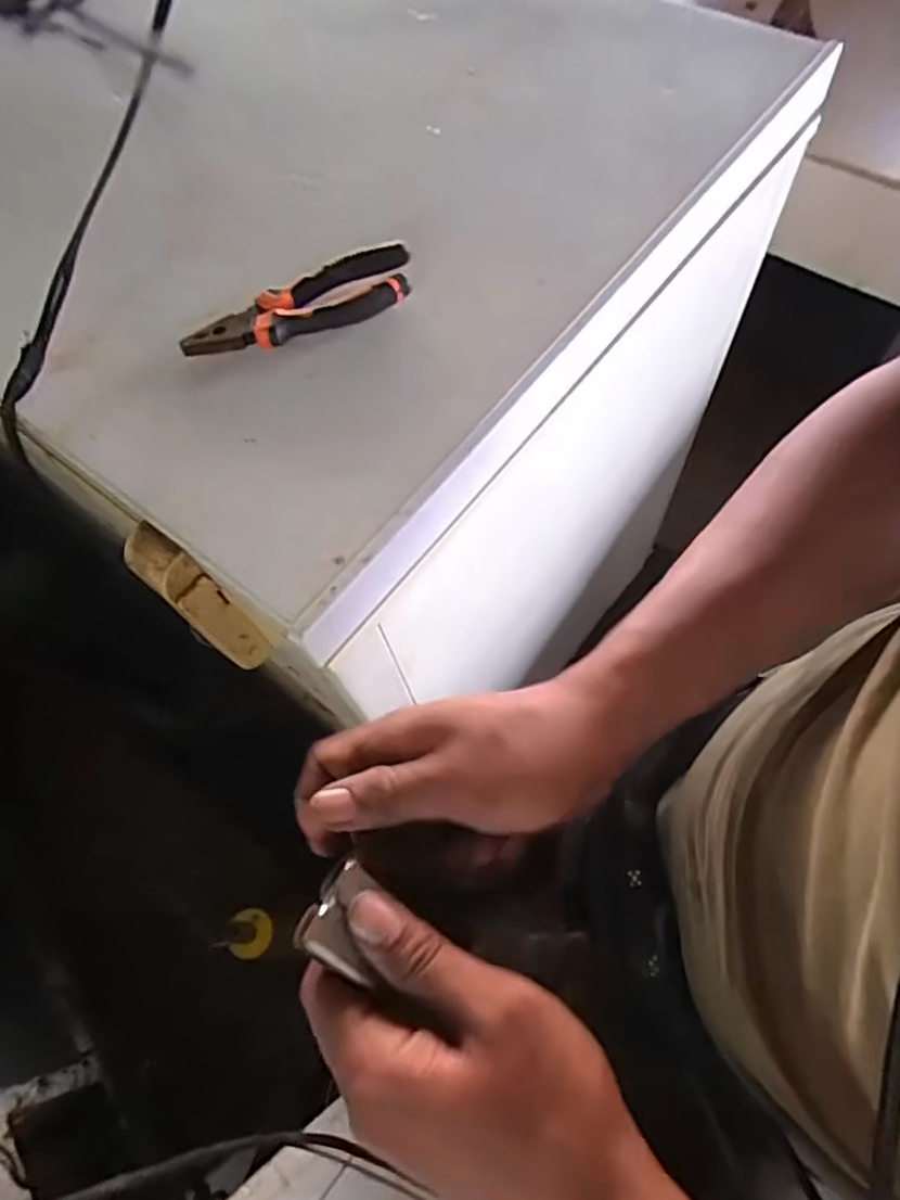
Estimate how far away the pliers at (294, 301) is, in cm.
44.1
